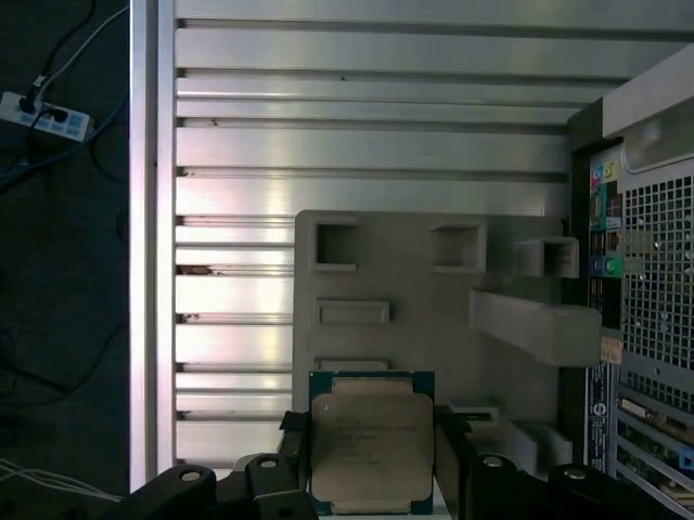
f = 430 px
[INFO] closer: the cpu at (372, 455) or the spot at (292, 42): The cpu at (372, 455).
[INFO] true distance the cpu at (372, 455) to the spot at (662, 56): 15.8 inches.
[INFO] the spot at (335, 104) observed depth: 13.6 inches.
